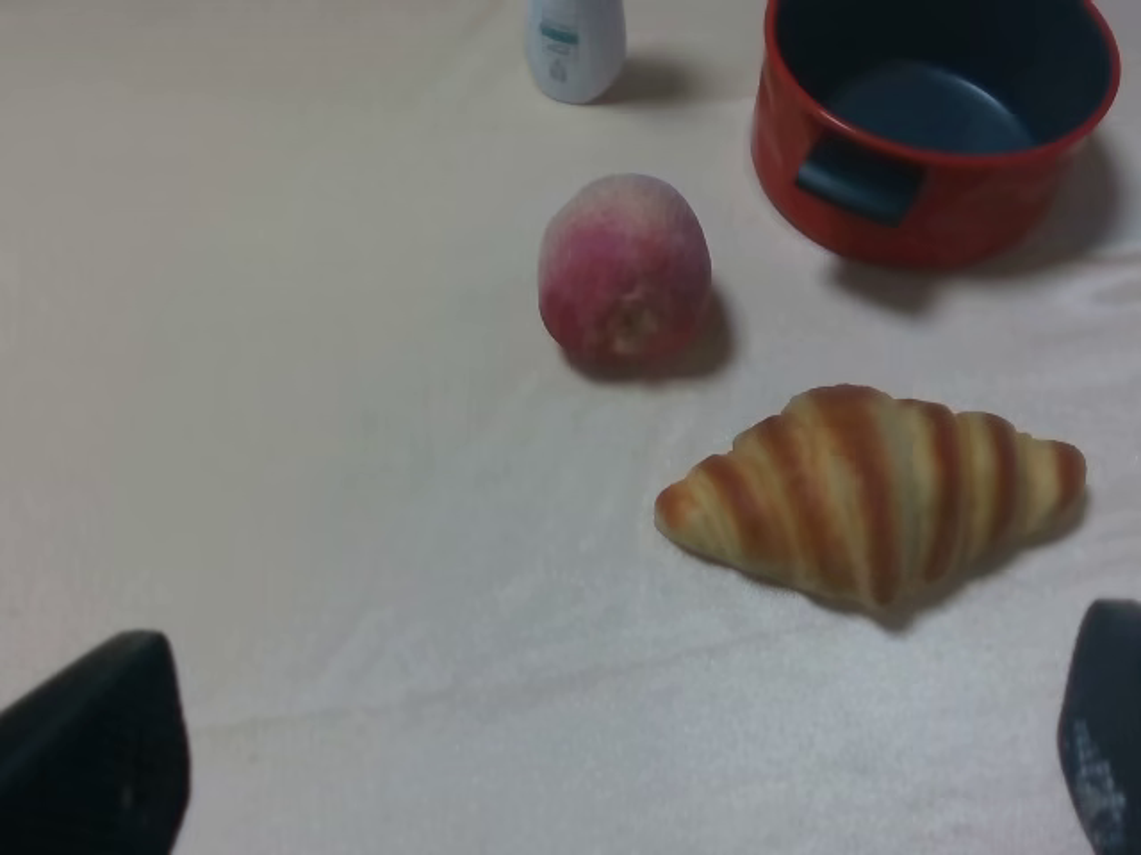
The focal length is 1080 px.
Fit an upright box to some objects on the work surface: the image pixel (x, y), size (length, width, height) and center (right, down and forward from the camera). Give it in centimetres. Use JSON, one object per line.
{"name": "croissant", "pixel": [861, 496], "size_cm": [14.6, 7.0, 4.7], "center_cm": [10.7, 2.7, 38.2]}
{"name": "pink peach", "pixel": [624, 268], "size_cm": [6.4, 5.3, 6.6], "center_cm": [1.9, -5.5, 42.1]}

